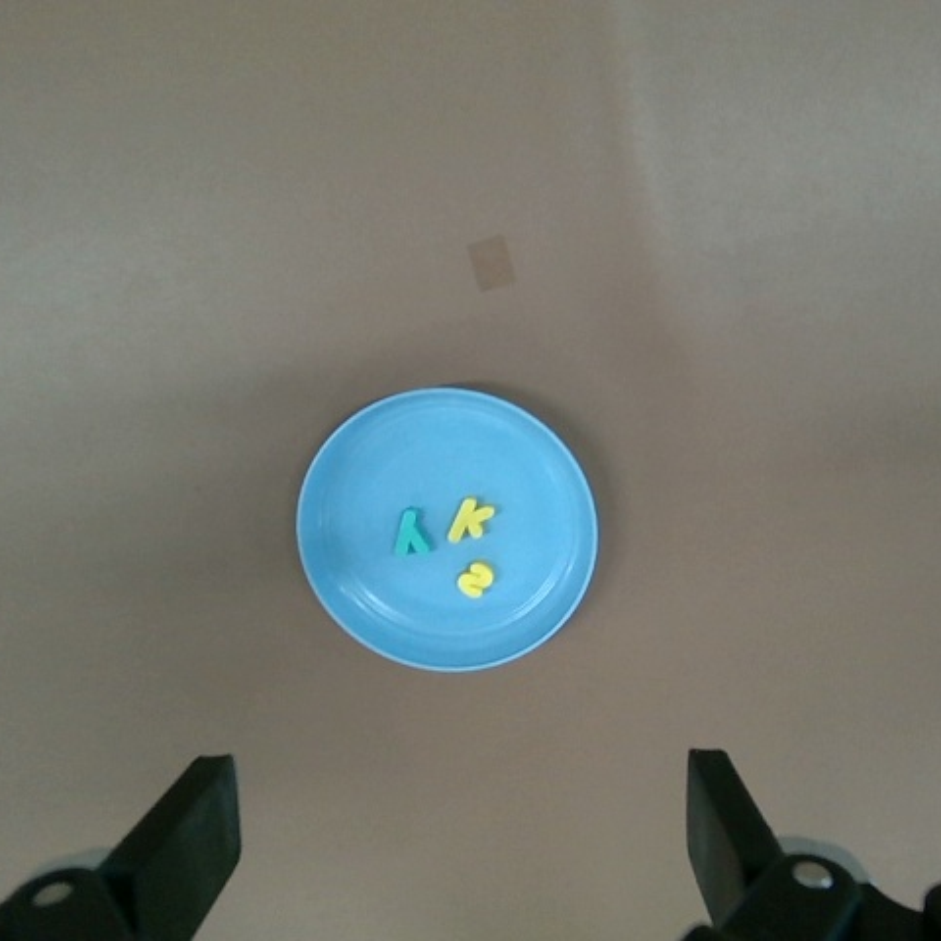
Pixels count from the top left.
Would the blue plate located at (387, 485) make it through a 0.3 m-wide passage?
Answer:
yep
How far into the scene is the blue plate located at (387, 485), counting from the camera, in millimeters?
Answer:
approx. 509 mm
